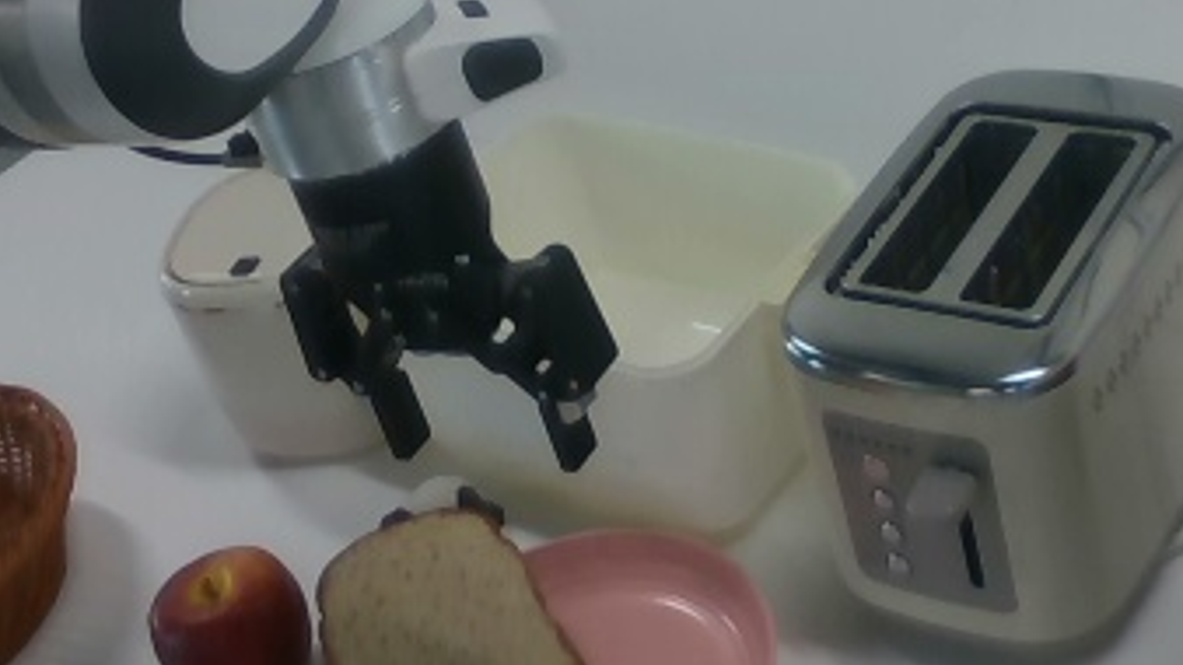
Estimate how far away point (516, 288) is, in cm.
86.7
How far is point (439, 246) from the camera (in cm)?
86.3
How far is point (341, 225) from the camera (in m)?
0.85
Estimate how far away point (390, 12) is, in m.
0.82
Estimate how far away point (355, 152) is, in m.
0.83
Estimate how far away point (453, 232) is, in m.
0.87
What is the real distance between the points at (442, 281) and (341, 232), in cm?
5.2
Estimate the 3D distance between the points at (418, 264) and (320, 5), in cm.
13.7
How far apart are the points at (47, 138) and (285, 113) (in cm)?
9.6
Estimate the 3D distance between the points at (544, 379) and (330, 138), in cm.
14.4
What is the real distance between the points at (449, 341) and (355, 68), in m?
0.14
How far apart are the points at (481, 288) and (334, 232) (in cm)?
6.5
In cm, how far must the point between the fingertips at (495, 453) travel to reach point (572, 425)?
5.9
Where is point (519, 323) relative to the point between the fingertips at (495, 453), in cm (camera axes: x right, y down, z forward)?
1.4, -6.1, -3.7
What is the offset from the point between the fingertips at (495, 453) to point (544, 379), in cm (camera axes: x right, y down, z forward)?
2.6, -3.8, -5.7
